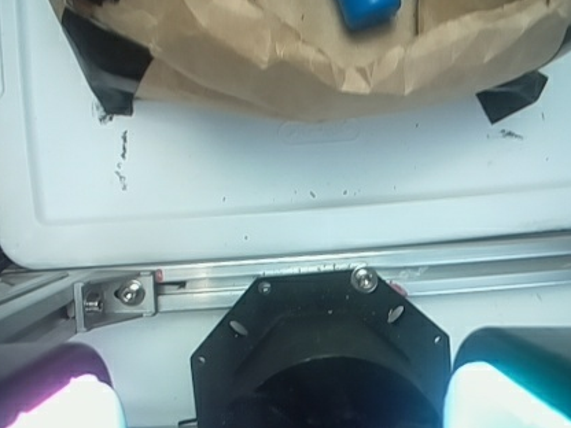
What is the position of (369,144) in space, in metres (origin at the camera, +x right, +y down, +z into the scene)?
(0.052, -0.042, 0.278)

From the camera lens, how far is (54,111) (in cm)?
30.0

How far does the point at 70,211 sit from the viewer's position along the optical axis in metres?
0.30

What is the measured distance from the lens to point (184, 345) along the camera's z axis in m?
0.28

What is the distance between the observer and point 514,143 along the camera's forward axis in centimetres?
27.1

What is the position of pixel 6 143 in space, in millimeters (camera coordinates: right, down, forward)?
(-192, -49, 298)

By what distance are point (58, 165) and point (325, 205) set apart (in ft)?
0.60

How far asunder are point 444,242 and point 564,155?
8.8 centimetres

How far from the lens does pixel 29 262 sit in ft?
0.97

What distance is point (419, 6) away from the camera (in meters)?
0.28

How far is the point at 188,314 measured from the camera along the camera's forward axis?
0.28m

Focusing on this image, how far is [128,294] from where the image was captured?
0.930ft

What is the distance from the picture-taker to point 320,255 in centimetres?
27.8

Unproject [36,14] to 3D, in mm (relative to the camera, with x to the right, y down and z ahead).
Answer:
(-176, -142, 304)

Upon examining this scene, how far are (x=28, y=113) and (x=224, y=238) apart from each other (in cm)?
16.4

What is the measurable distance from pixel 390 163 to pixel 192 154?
124mm

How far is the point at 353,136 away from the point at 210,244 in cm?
11.1

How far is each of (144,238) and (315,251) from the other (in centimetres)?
11.0
